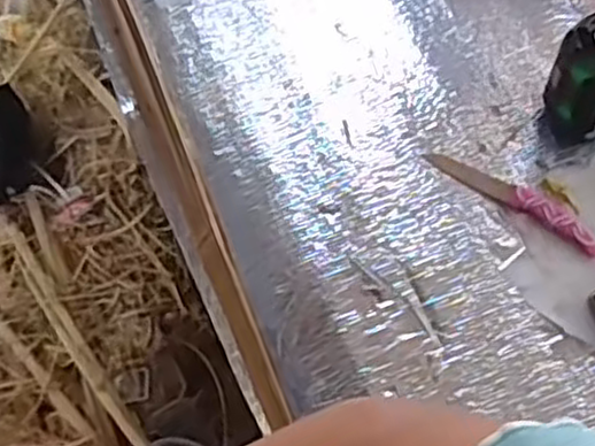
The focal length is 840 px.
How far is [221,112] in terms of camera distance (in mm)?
847

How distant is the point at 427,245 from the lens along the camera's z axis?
0.75 meters

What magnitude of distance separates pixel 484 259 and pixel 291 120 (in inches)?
9.40

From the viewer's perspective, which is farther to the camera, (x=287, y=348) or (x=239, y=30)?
(x=239, y=30)

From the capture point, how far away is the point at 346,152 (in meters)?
0.81

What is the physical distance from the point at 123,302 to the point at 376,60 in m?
0.62

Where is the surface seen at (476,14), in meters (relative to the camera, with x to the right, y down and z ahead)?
(0.201, -0.234, 0.935)

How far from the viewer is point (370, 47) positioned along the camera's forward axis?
886mm

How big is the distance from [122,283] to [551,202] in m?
0.78

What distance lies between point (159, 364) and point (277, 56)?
0.54m

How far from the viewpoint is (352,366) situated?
27.16 inches

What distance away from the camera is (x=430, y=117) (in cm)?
83.0

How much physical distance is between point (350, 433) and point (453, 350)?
15.33 inches

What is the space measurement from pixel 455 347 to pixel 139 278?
745 mm

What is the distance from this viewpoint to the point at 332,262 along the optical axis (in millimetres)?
742

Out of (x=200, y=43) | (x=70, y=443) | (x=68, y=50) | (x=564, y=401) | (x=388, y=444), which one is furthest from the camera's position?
(x=68, y=50)

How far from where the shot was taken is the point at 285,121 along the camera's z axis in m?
0.84

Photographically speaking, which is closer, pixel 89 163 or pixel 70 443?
pixel 70 443

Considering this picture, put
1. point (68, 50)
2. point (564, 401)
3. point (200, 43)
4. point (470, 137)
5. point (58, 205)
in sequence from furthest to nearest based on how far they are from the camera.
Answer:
point (68, 50), point (58, 205), point (200, 43), point (470, 137), point (564, 401)

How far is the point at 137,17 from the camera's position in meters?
0.94

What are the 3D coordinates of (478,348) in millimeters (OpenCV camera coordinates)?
(150, 104, 692)

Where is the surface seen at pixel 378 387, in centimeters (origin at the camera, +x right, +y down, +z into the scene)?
(6.5, 13.3, 67.7)

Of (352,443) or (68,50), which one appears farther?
(68,50)
